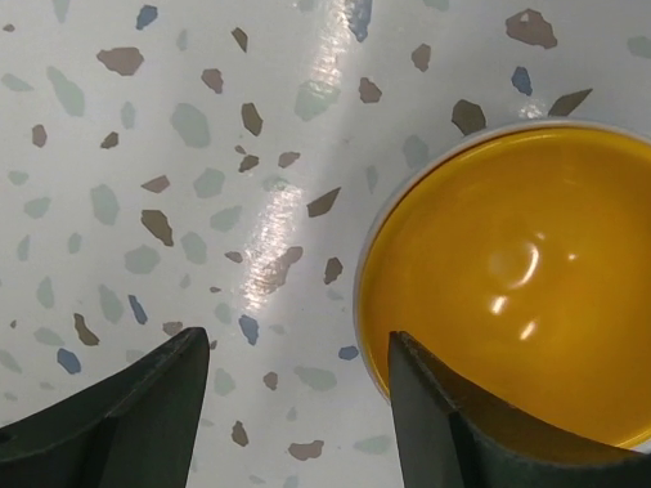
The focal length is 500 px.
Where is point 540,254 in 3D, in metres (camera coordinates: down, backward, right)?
(0.004, -0.184, 0.079)

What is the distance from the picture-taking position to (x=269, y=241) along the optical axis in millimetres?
230

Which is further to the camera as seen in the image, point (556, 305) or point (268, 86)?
point (268, 86)

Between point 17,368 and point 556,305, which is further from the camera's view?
point 17,368

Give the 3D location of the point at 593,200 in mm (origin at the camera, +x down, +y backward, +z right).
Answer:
(-15, -167, 90)

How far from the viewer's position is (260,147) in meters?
0.220

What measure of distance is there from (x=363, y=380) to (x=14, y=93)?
210 mm

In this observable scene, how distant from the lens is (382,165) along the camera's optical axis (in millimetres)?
214

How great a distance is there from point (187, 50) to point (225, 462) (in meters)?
0.207

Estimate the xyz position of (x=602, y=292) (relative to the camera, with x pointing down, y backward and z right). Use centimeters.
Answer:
(1.8, -18.2, 10.2)

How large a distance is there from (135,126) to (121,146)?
12 mm

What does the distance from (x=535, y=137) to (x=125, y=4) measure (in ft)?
0.574

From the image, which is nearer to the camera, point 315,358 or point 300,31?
point 300,31

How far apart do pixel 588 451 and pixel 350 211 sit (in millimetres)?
164

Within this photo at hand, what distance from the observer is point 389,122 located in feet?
0.687

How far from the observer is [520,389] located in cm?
18.1

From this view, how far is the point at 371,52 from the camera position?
0.203 m

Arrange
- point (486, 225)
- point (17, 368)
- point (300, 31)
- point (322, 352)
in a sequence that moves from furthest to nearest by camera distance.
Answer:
point (17, 368)
point (322, 352)
point (300, 31)
point (486, 225)

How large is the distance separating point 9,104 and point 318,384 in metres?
0.196

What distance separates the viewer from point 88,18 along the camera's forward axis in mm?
215

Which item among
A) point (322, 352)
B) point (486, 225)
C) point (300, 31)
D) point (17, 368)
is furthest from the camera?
point (17, 368)

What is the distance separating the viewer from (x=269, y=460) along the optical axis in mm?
263

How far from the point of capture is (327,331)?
23.8 centimetres
